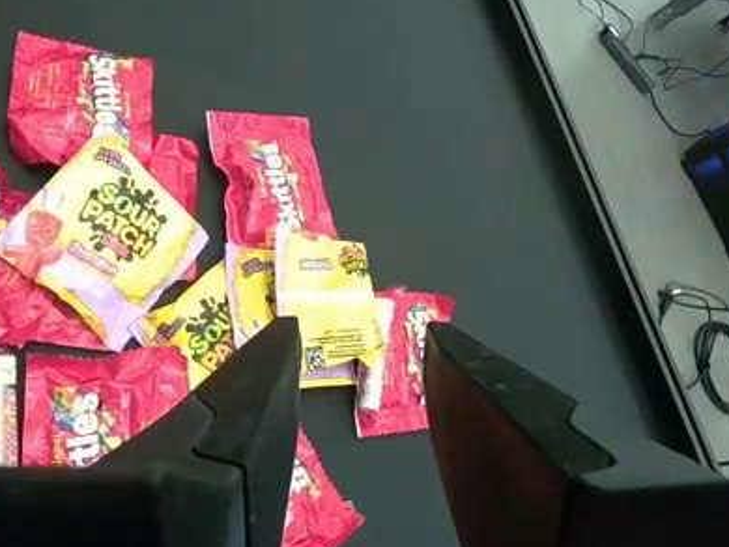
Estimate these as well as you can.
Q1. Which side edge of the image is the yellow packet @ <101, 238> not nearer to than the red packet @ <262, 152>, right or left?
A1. Right.

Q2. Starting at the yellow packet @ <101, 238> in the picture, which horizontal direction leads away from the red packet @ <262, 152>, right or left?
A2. Left.

